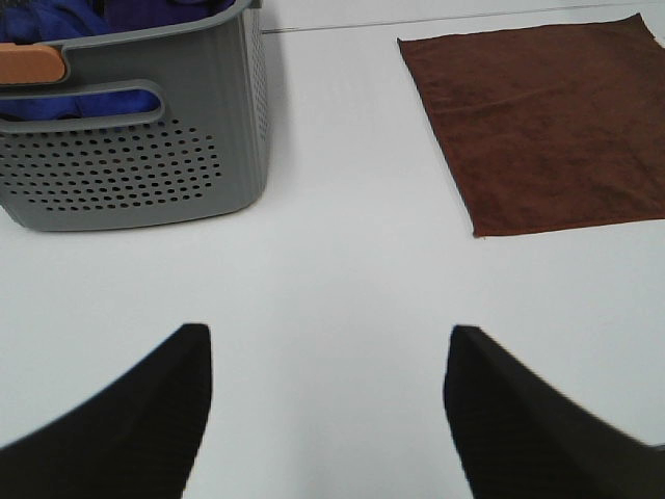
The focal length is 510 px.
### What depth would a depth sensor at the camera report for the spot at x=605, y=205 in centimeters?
48.2 cm

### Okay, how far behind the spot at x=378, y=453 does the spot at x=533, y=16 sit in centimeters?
36.5 cm

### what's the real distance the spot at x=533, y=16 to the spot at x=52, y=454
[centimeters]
77.9 cm

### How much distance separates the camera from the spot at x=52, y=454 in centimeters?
6.7 cm

